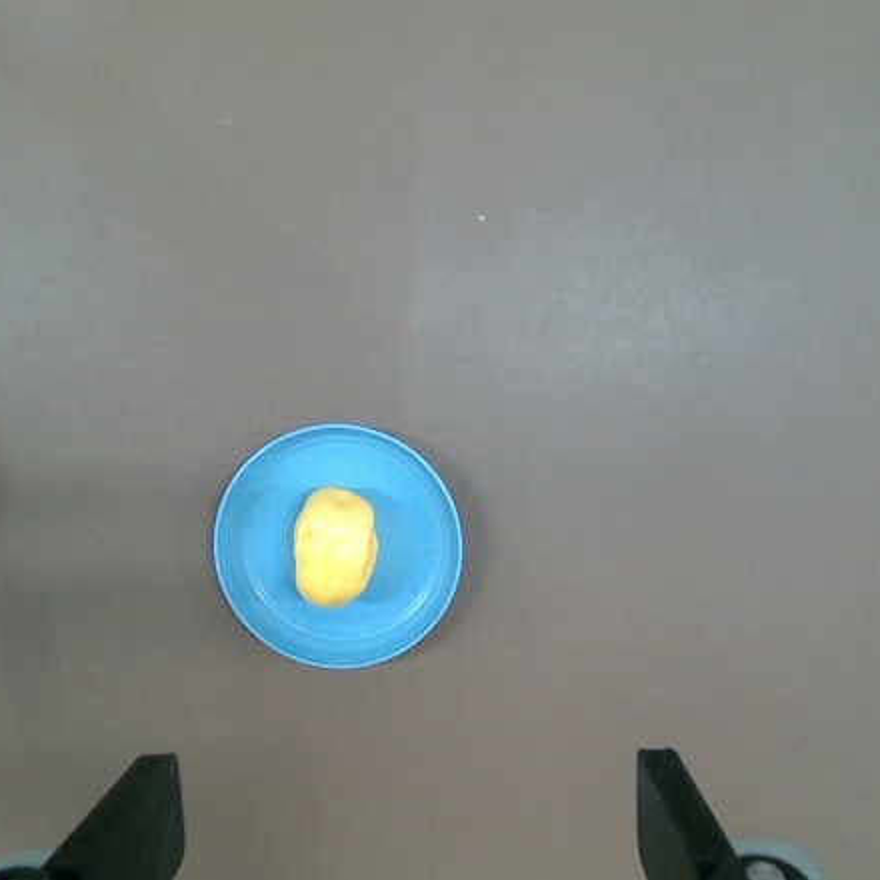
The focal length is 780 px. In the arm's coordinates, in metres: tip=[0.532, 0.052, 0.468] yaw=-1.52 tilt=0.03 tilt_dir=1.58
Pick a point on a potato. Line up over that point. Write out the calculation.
Potato: pixel (335, 549)
Spot straight below the gripper: (456, 489)
Error right in the picture ≈ -0.090 m
Error up in the picture ≈ -0.036 m
Picture right, in the arm's axes = (cos(yaw), sin(yaw)) = (cos(-1.52), sin(-1.52)) = (0.051, -0.999)
Picture up, in the arm's axes = (-sin(yaw), cos(yaw)) = (0.999, 0.051)
Move = error right × picture right + error up × picture up = -0.090 × (0.051, -0.999) + (-0.036) × (0.999, 0.051) = (-0.041, 0.088) m
New position = tip + move = (0.532, 0.052) + (-0.041, 0.088) = (0.491, 0.140) m
Length of the move = √((-0.041)² + 0.088²) = 0.097 m
Lined up before moving (within 0.02 m)? 0.097 ≥ 0.02, so no
